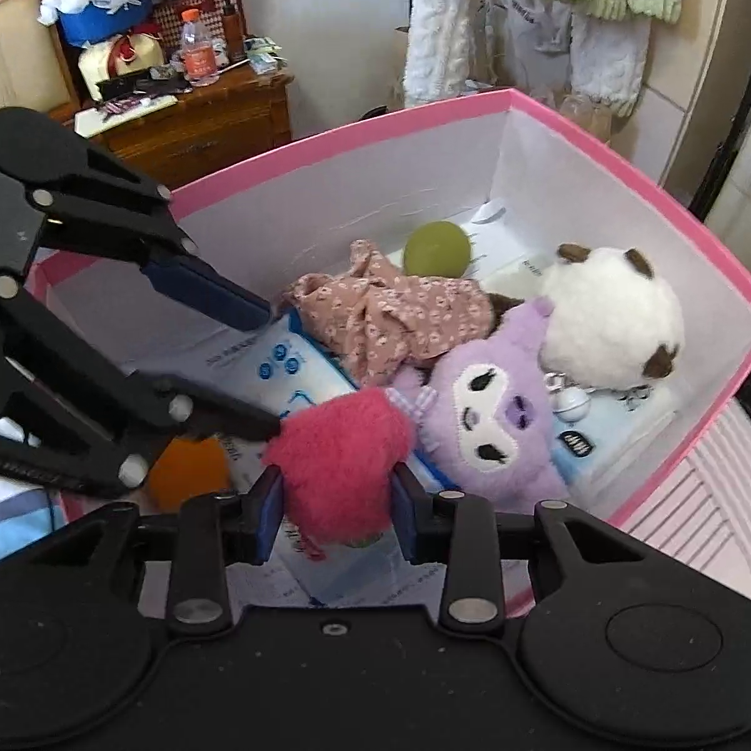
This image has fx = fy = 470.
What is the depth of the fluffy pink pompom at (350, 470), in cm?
14.9
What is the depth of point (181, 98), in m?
0.786
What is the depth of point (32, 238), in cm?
11.3
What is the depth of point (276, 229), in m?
0.240
